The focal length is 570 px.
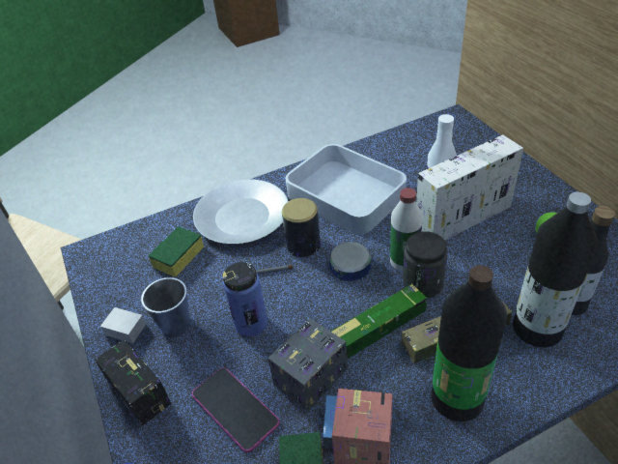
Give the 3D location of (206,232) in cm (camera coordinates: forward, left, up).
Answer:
(127.7, 22.9, -0.1)

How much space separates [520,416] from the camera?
3.054 ft

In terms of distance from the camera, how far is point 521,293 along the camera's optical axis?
0.993 meters

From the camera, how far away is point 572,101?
1228mm

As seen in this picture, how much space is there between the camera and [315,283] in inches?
46.02

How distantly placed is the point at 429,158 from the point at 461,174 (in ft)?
0.341

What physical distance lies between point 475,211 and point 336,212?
297mm

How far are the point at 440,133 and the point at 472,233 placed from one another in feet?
0.759

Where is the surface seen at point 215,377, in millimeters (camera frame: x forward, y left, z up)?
(1018, 166, -258)

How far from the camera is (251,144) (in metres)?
2.788

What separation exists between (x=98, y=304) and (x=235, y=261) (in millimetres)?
292

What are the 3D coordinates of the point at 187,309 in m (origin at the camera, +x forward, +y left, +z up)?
(1.082, 0.229, -0.147)

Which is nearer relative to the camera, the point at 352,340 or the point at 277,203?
the point at 352,340

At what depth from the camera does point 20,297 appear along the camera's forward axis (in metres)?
1.070

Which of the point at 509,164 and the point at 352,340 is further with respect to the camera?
the point at 509,164

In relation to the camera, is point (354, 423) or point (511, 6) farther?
point (511, 6)

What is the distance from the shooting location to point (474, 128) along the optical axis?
1516mm

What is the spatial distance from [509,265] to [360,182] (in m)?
0.406

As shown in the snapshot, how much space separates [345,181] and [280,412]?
0.618 meters

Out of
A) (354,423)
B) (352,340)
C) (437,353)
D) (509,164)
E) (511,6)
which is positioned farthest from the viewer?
(511,6)

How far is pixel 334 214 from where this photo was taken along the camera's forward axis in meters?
1.272

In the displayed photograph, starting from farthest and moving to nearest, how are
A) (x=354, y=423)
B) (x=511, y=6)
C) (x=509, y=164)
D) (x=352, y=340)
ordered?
(x=511, y=6) > (x=509, y=164) > (x=352, y=340) > (x=354, y=423)

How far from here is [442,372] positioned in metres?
0.871
